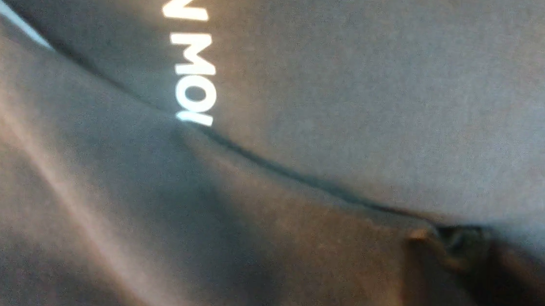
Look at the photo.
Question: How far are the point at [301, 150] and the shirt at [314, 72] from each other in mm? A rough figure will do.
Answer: ~22 millimetres

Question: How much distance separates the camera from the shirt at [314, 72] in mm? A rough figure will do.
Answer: ~104 millimetres

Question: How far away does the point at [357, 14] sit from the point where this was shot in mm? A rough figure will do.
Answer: ~96 millimetres

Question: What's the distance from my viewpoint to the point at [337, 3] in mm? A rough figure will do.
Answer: ~94 millimetres

